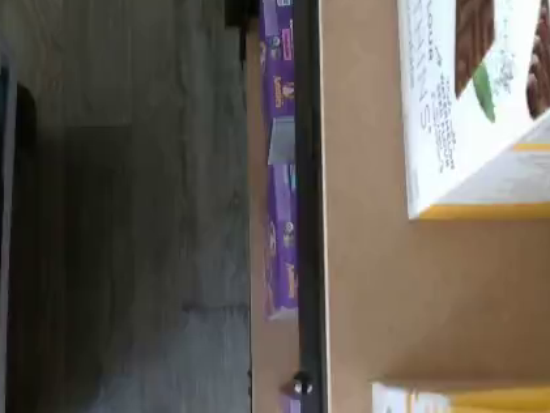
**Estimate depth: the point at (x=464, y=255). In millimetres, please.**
Around 276 millimetres

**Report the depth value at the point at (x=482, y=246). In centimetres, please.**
Around 27.8 centimetres

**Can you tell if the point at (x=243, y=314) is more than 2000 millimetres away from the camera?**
Nope

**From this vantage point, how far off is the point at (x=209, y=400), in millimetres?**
Around 974 millimetres

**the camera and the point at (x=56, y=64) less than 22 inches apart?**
Nope

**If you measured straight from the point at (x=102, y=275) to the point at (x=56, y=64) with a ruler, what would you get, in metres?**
Around 0.288 metres

